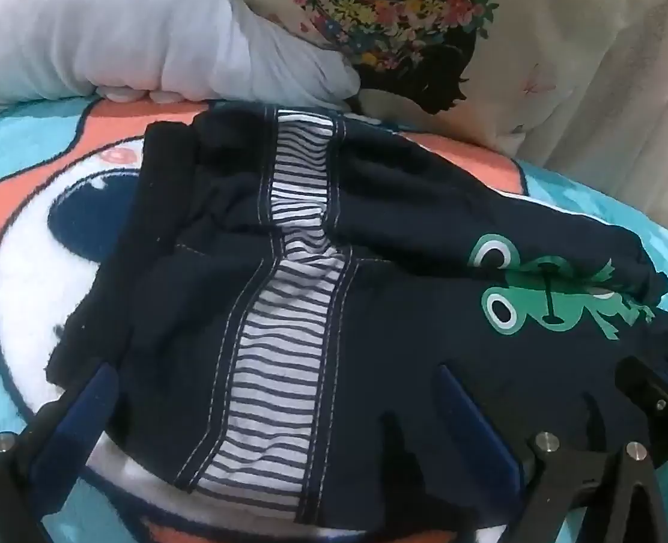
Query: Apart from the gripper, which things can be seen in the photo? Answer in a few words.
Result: Dark garment, colourful blanket, pillows
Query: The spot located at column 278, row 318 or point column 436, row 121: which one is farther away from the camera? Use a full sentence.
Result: Checking the spot located at column 278, row 318 against point column 436, row 121, the farther from the camera turns out to be point column 436, row 121.
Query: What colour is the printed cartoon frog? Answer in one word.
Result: Green
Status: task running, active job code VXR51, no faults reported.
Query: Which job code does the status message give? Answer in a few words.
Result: Job code VXR51
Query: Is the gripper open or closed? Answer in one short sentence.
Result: The gripper is open.
